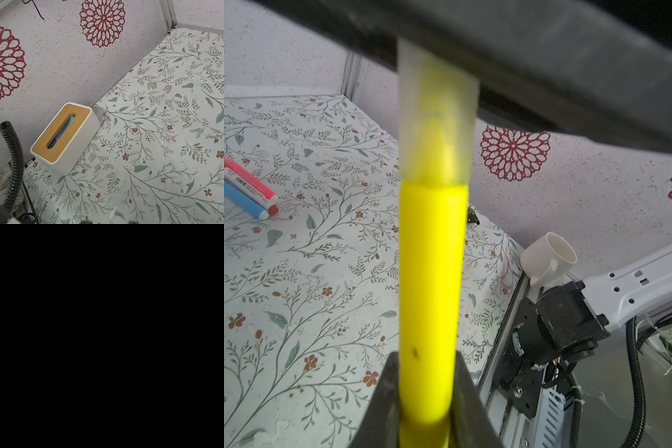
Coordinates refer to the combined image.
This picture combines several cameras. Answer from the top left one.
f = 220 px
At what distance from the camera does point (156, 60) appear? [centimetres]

That's 72.0 centimetres.

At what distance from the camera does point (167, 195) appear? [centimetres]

That's 43.6 centimetres.

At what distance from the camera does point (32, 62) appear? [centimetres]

That's 63.3 centimetres.

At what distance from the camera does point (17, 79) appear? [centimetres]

That's 62.8 centimetres.

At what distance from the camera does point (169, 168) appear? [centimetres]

That's 47.1 centimetres.

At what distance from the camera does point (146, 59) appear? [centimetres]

That's 75.0 centimetres.

